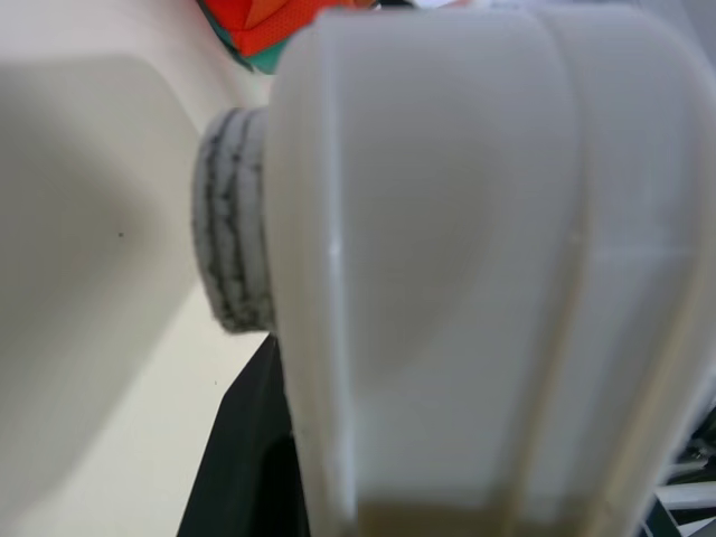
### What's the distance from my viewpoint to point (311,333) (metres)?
I'd estimate 0.056 metres.

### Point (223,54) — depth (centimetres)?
It's roughly 29.3 centimetres from the lens.

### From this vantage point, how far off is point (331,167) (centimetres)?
Looks like 5.1 centimetres.

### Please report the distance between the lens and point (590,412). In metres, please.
It's roughly 0.061 metres from the lens.

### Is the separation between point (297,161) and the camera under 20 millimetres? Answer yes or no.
No.

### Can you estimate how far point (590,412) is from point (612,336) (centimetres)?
Just about 1.2 centimetres.

